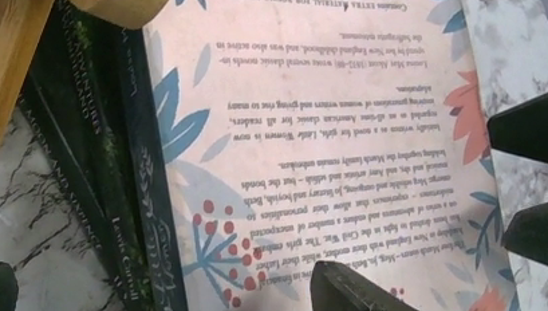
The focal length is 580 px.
camera depth of point <6, 146> = 0.189 meters
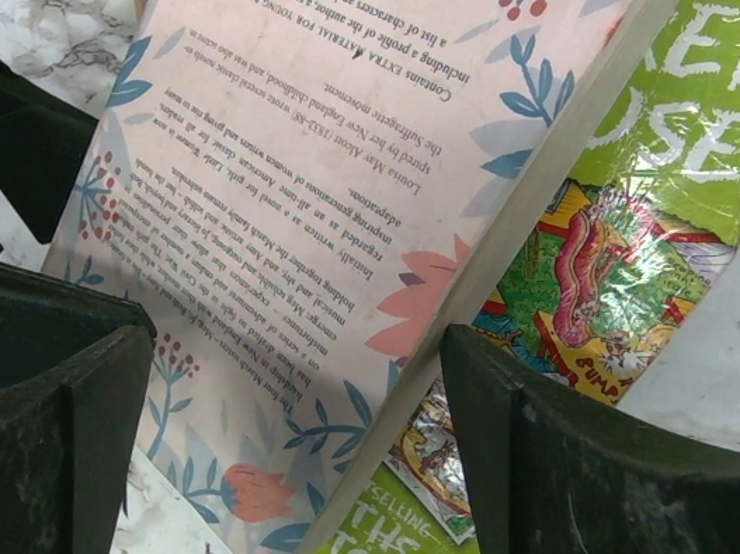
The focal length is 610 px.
camera depth of point <240, 240> = 0.159 meters
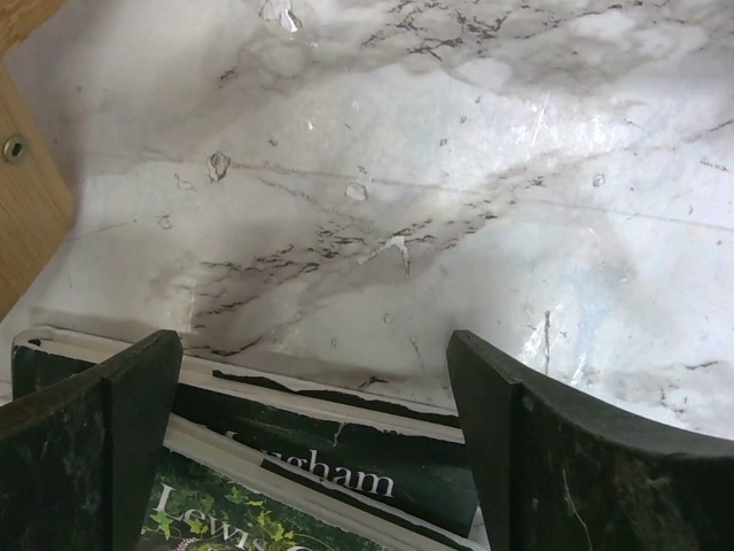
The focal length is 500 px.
camera depth of point <379, 134> = 0.140 meters
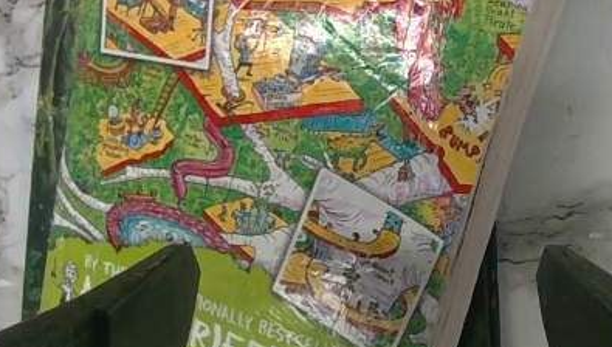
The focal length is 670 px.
camera depth of point <236, 346> = 0.193 meters
